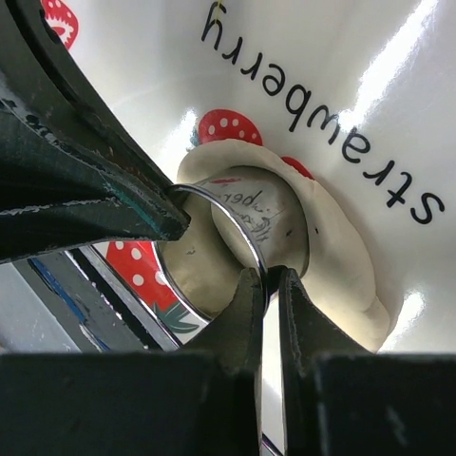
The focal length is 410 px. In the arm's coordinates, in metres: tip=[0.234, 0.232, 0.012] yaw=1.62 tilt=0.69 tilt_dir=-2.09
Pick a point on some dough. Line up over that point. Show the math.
Dough: pixel (338, 280)
Spot straight below the gripper: (306, 250)
Error right in the picture ≈ 0.020 m
Error up in the picture ≈ 0.001 m
Picture right, in the arm's axes = (cos(yaw), sin(yaw)) = (cos(1.62), sin(1.62)) = (-0.049, 0.999)
Picture up, in the arm's axes = (-sin(yaw), cos(yaw)) = (-0.999, -0.049)
Move = error right × picture right + error up × picture up = 0.020 × (-0.049, 0.999) + 0.001 × (-0.999, -0.049) = (-0.002, 0.020) m
Goal = tip + move = (0.234, 0.232) + (-0.002, 0.020) = (0.232, 0.252) m
Length of the move = √((-0.002)² + 0.020²) = 0.02010 m
Lined up already (within 0.02 m)? 0.02010 ≥ 0.02, so no
